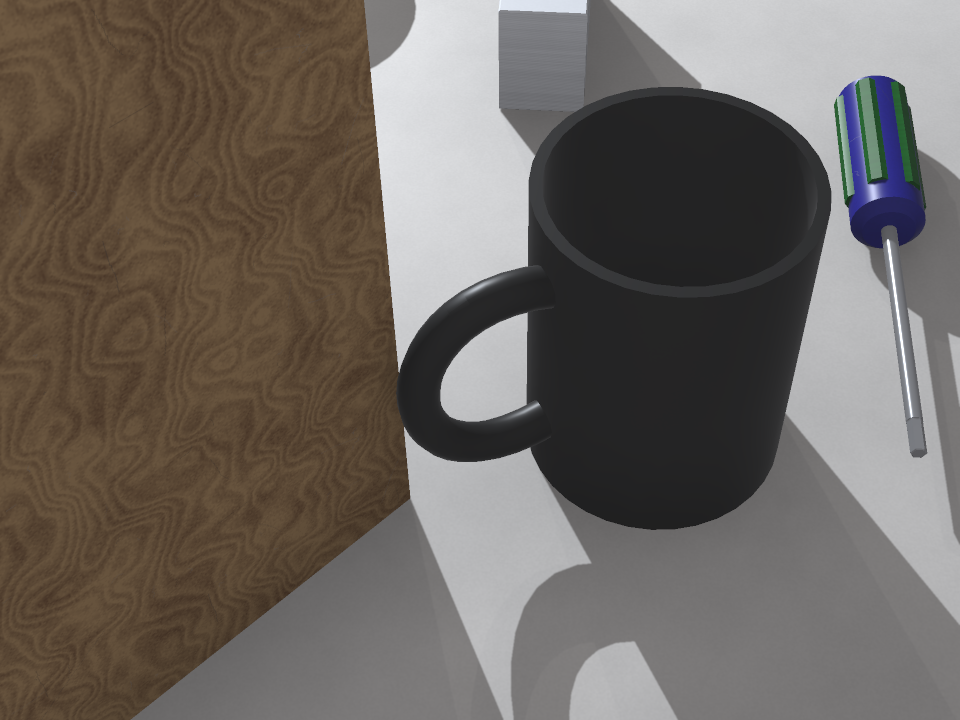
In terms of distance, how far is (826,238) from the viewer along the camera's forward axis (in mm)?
442

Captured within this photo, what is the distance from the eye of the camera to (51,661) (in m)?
0.31

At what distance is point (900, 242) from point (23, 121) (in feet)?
0.91

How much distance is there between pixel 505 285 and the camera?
12.97 inches

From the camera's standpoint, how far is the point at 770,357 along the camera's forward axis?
1.112 feet

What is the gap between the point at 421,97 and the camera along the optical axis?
0.48 metres

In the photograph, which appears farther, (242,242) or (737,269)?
(737,269)

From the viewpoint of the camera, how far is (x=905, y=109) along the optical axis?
0.45m

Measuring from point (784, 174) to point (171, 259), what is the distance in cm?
15.1

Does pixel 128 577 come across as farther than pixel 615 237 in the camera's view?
No

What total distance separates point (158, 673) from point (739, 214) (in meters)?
0.18

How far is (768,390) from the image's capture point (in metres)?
0.35

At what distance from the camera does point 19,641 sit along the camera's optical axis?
11.87 inches

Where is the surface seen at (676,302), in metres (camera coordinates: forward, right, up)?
(0.314, 0.041, 0.012)

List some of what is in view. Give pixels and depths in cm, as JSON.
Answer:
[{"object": "mug", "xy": [633, 353], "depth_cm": 33.0}]

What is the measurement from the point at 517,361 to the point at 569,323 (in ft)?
0.26

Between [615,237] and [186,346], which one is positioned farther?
[615,237]

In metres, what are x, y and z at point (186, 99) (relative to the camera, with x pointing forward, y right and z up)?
(0.250, -0.048, 0.043)
